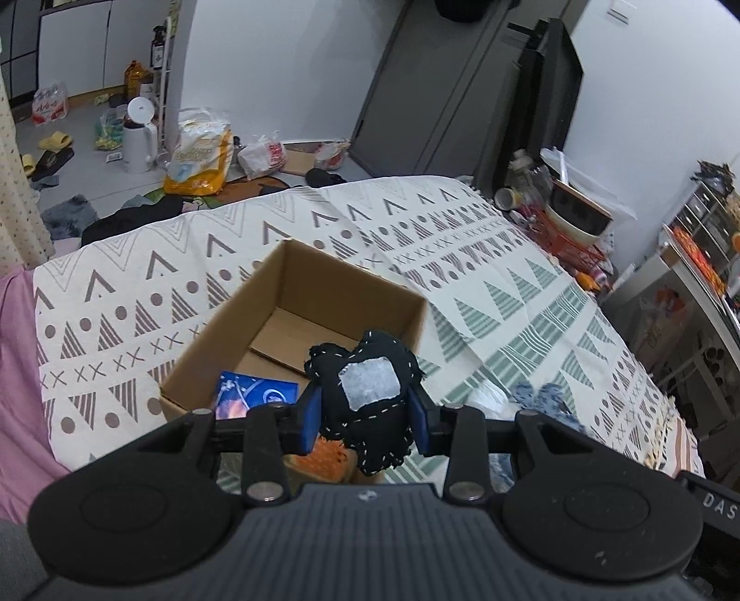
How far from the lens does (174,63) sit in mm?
926

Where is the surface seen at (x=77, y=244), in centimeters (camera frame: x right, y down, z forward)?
(-88.4, -19.6, 76.2)

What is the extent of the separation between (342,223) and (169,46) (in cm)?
130.0

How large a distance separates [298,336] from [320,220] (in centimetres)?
21.0

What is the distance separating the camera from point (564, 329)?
1.716 feet

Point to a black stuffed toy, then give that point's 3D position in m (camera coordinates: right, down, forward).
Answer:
(370, 393), at (0.002, 0.034, 0.136)

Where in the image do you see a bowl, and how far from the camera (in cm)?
(574, 222), 63.5 cm

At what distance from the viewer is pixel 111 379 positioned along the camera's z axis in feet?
0.874

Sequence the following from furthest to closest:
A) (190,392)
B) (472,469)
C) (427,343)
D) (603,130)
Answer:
(603,130), (427,343), (190,392), (472,469)

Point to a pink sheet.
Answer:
(19,370)

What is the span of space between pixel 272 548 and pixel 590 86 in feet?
4.245

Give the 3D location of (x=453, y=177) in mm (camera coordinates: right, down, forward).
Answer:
(362, -545, 1331)

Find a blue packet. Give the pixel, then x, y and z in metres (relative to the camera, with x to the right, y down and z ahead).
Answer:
[255, 393], at (-0.095, 0.073, 0.278)

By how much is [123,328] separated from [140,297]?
44 millimetres

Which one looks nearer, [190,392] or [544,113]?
[190,392]

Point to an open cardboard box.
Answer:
(296, 324)

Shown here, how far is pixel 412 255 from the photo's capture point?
531mm

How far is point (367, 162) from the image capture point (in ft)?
5.448

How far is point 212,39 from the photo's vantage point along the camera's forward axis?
0.842 m

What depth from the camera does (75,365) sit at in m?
0.251

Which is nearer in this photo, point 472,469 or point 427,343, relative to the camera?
point 472,469

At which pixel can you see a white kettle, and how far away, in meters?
(139, 134), 0.981 meters

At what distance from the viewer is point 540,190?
787mm
